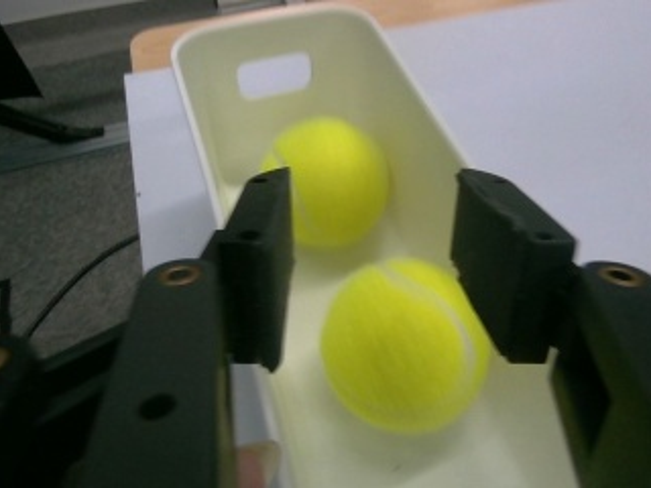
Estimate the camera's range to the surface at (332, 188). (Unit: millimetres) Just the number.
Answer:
212
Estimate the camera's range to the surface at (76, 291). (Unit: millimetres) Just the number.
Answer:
997
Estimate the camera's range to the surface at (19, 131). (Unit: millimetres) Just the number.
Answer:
1161
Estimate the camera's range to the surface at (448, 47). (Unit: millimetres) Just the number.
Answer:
356
